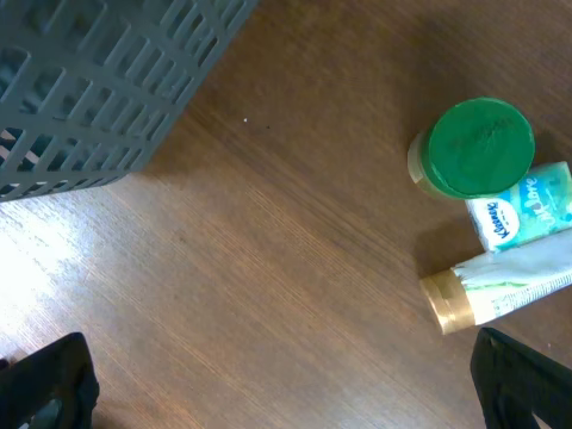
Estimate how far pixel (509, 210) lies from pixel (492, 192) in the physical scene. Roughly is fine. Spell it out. six centimetres
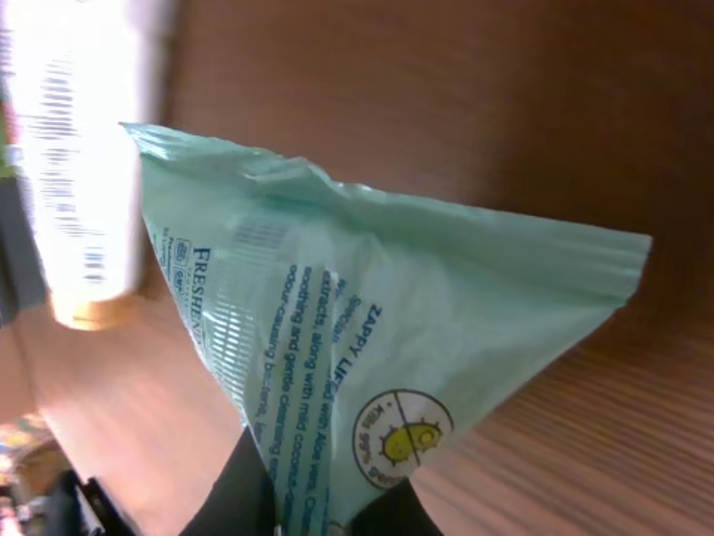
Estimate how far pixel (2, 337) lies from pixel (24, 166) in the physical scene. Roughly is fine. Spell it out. seventy-five centimetres
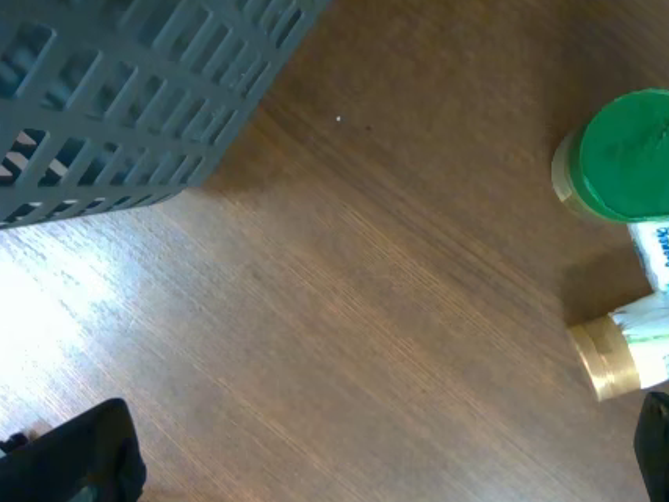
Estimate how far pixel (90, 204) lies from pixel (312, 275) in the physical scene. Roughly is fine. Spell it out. sixteen centimetres
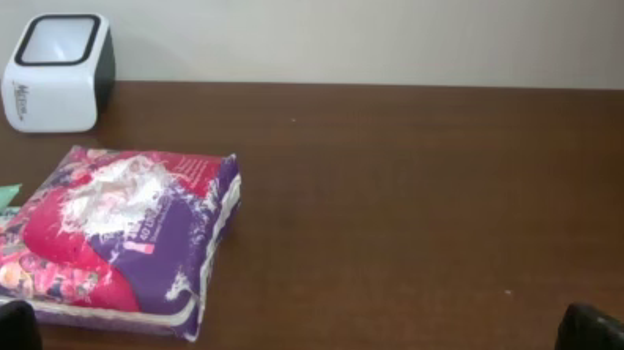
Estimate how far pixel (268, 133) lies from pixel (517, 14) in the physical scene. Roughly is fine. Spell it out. thirty-two centimetres
